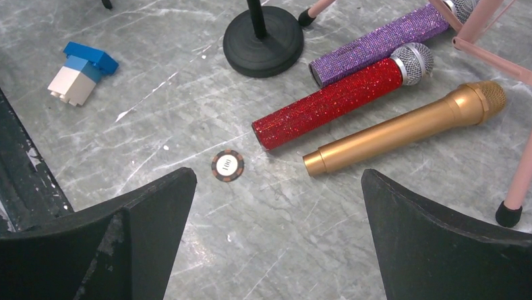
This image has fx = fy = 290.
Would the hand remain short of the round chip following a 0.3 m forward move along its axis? no
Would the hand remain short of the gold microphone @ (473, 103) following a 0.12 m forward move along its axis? yes
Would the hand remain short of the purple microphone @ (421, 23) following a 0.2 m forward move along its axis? yes
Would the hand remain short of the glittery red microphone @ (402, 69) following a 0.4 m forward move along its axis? no
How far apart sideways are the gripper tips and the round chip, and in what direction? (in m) left by 0.068 m
